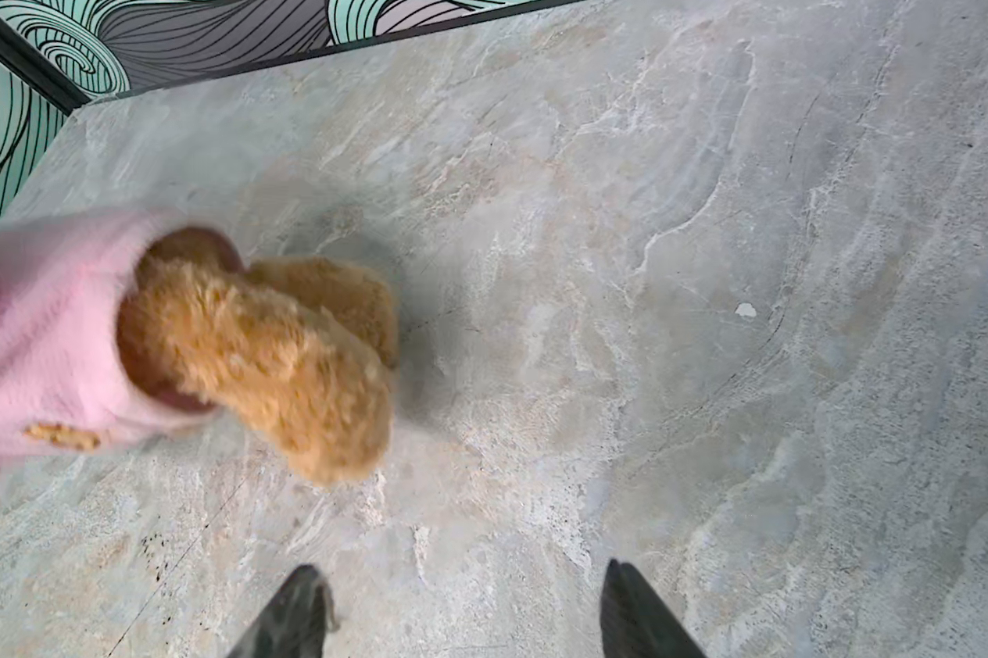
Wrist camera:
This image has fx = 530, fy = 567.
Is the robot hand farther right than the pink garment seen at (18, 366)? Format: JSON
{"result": true}
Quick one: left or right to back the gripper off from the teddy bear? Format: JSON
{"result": "right"}
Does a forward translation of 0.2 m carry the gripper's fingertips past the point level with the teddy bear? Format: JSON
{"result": true}
